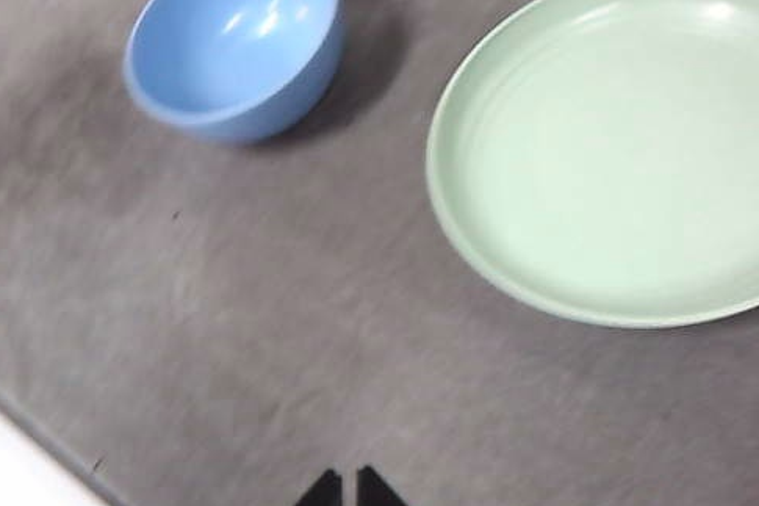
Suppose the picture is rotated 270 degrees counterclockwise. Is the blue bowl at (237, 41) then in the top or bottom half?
top
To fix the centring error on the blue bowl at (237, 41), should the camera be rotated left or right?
left
